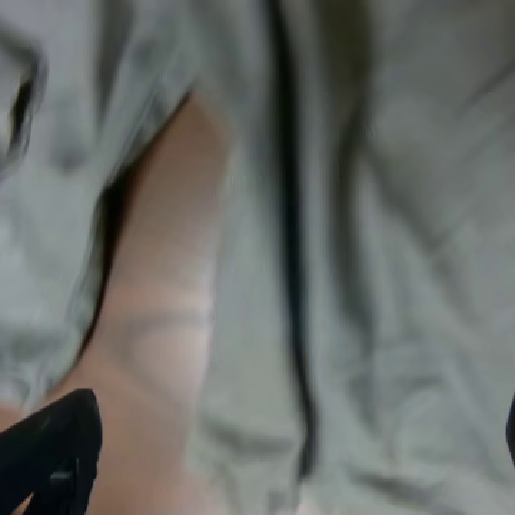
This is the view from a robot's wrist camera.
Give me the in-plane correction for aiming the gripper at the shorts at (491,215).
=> 7.8 centimetres right, 0.7 centimetres up
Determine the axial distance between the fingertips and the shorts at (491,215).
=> approx. 11.0 centimetres
